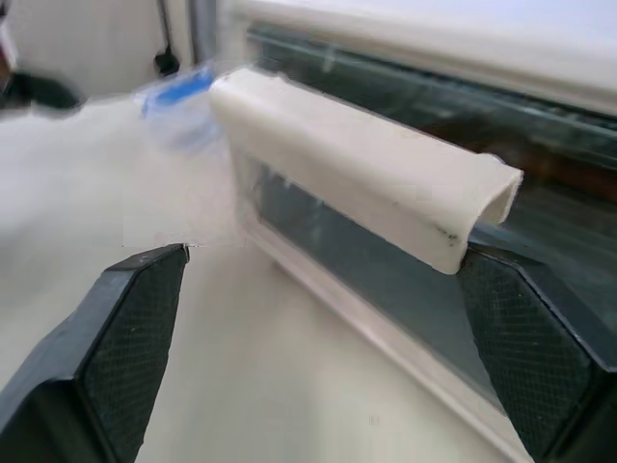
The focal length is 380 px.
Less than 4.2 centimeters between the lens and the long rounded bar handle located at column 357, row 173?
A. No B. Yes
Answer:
A
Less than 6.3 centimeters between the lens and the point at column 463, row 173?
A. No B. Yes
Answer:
A
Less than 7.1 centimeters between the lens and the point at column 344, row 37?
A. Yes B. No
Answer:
B
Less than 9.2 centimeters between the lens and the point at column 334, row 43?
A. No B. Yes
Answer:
A
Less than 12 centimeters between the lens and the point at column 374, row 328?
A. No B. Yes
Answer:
A
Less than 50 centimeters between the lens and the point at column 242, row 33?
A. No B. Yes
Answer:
B
